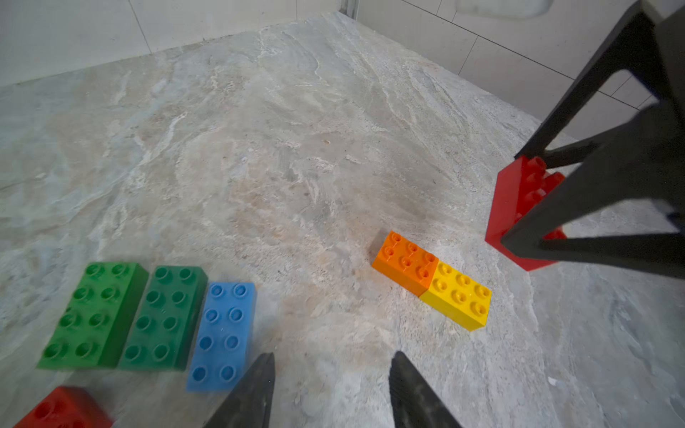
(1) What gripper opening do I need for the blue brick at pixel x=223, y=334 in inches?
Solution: Somewhere near 1.3 in.
